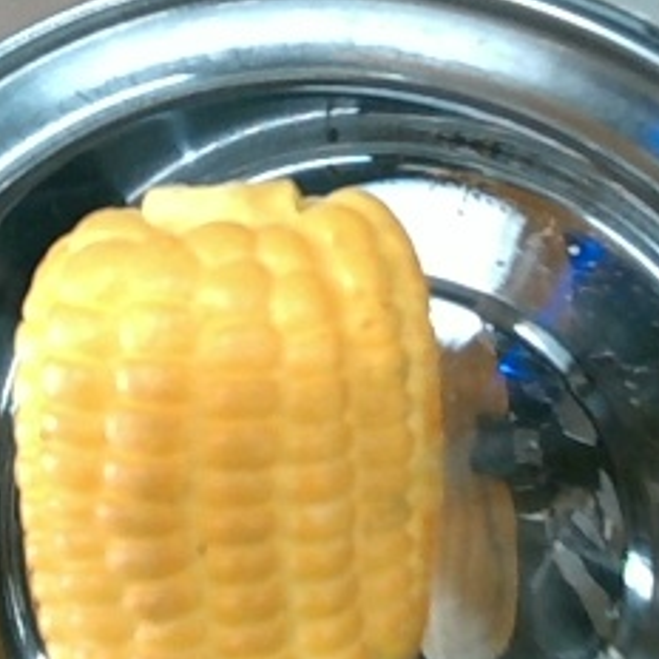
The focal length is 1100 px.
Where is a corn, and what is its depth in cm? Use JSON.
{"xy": [225, 541], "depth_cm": 11.0}
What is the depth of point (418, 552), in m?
0.118
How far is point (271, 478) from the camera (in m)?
0.109
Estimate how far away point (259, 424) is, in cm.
10.8
